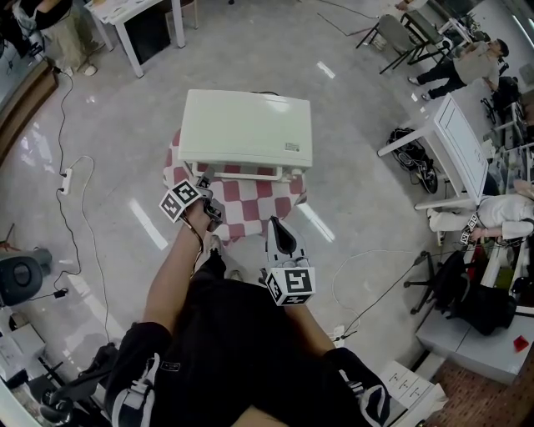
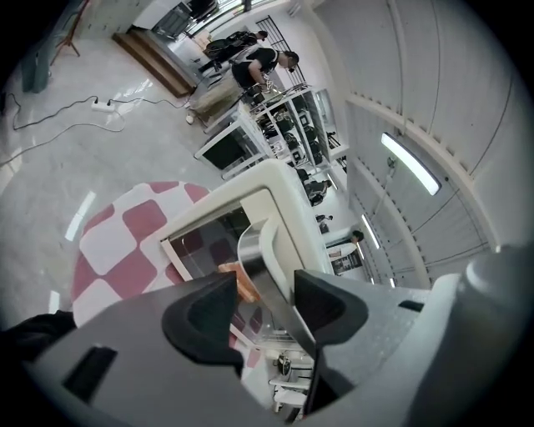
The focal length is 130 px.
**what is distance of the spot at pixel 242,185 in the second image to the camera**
roughly 11.2 cm

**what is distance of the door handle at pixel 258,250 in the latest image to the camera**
roughly 8.0 cm

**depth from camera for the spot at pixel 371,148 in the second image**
roughly 222.6 cm

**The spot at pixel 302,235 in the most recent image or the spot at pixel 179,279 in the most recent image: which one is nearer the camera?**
the spot at pixel 302,235 in the most recent image

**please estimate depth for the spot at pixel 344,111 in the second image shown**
roughly 213.9 cm

